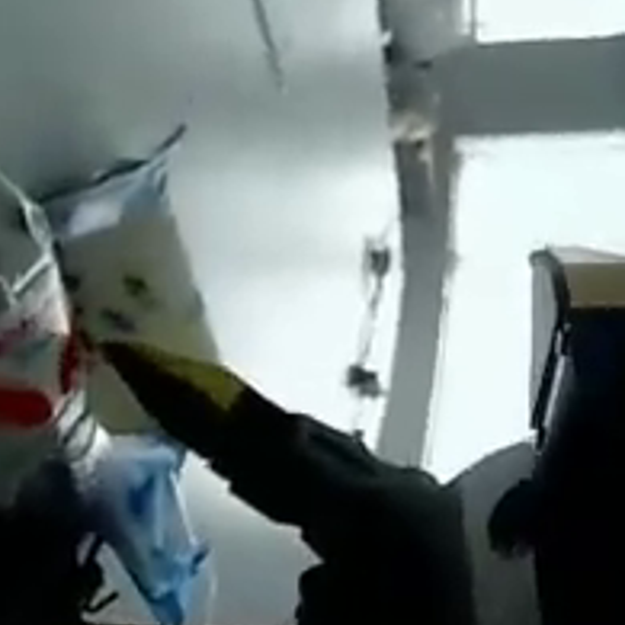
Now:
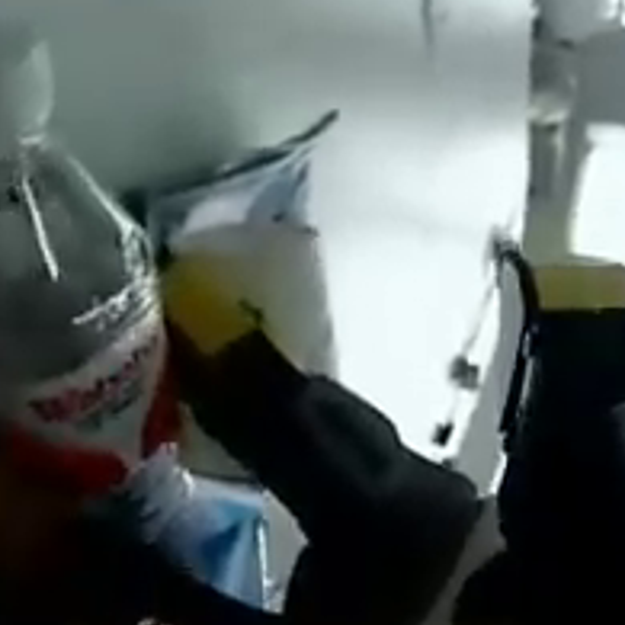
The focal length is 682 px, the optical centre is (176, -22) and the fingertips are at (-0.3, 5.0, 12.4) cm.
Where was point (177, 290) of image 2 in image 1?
[74, 265]
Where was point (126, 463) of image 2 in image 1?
[50, 399]
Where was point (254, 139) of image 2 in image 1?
[121, 150]
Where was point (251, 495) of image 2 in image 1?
[159, 447]
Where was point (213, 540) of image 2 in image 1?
[136, 492]
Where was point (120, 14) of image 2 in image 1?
[4, 52]
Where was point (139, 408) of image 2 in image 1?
[54, 350]
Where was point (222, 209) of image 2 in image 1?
[100, 213]
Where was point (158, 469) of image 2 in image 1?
[75, 411]
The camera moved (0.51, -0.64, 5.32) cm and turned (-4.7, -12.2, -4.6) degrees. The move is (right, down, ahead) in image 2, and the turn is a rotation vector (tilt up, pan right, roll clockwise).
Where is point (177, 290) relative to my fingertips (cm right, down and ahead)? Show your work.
Match in image 1: (74, 265)
Lens distortion: noticeable, but triangulation still works here
Without the rotation = (74, 265) rotated by (4.7, 12.2, 4.6) degrees = (201, 195)
Disparity in y = 195 − 290 = -95 px
Pixels from centre = 195 − (-22) = 217 px
Depth = (focal length × move down − pixels from centre × move ahead) ÷ disparity = (682 × (-0.64) − 217 × 5.32) ÷ (-95) = (-436.48 − 1154.44) ÷ (-95) = -1590.92 ÷ (-95) = 16.7 cm
Right of the camera ≈ 0.0 cm
Down from the camera ≈ 8.2 cm
Offset = (right, down, depth) − fingertips = (0.0, 8.2, 16.7) − (-0.3, 5.0, 12.4) = (0.3, 3.2, 4.3) cm
Is that point where the fingertips would close? no
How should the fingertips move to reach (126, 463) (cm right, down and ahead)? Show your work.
Match in image 1: (50, 399)
Lens distortion: too large to triangulate
Estimated depth ≈ 13.4 cm
Right of the camera ≈ -1.2 cm
Down from the camera ≈ 11.7 cm
Offset = (right, down, depth) − fingertips = (-1.2, 11.7, 13.4) − (-0.3, 5.0, 12.4) = (-0.9, 6.7, 1.0) cm
Is that point where the fingertips would close? no
